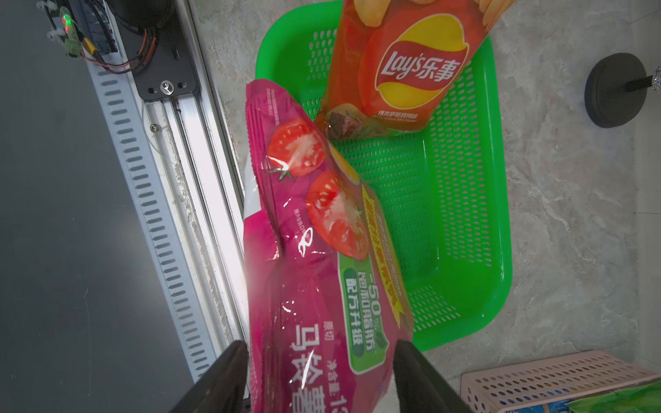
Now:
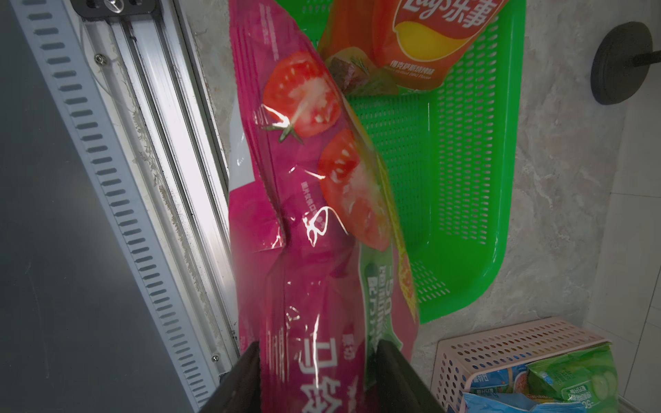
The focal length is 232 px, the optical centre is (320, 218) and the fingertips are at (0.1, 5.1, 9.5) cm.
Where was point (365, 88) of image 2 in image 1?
[361, 133]
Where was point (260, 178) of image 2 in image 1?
[264, 208]
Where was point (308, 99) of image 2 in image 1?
[300, 150]
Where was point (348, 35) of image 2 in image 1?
[341, 95]
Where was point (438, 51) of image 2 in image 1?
[417, 100]
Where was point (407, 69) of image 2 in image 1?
[394, 116]
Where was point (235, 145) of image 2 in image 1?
[248, 185]
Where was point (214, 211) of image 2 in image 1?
[235, 241]
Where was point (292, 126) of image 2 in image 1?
[288, 169]
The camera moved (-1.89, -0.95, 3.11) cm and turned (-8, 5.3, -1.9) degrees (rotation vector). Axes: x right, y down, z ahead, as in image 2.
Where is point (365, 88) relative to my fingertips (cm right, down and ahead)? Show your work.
In image 1: (361, 133)
Lens distortion: small
With the camera's turn undone = (361, 133) rotated by (8, -5.3, 1.9) degrees = (345, 97)
Parallax in x = 345 - 365 = -20 px
Pixels from centre = 345 - 320 = 25 px
Depth = (focal length * move right - pixels from centre * move ahead) / parallax = (232 * (-1.89) - 25 * 3.11) / (-20) = (-438.48 - 77.75) / (-20) = -516.23 / (-20) = 25.8 cm
Right of the camera ~ 5.0 cm
Down from the camera ~ -13.6 cm
Offset = (right, down, depth) - fingertips = (5.0, -13.6, 25.8) - (0.1, 5.1, 9.5) = (4.9, -18.7, 16.3) cm
Would the fingertips close on that exact spot? no
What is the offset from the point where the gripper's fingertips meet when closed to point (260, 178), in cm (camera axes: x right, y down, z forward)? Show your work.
In image 1: (264, 208)
Lens distortion: small
With the camera's turn undone = (264, 208) rotated by (8, -5.3, 1.9) degrees = (240, 172)
Parallax in x = 240 - 260 = -20 px
Pixels from centre = 240 - 320 = -80 px
Depth = (focal length * move right - pixels from centre * move ahead) / parallax = (232 * (-1.89) - (-80) * 3.11) / (-20) = (-438.48 - (-248.8)) / (-20) = -189.68 / (-20) = 9.5 cm
Right of the camera = (x - centre x) * depth / focal length = (260 - 320) * 9.5 / 232 = -2.5 cm
Down from the camera = (y - centre y) * depth / focal length = (178 - 218) * 9.5 / 232 = -1.6 cm
Offset = (right, down, depth) - fingertips = (-2.5, -1.6, 9.5) - (0.1, 5.1, 9.5) = (-2.6, -6.7, 0.0) cm
Would the fingertips close on that exact spot? no
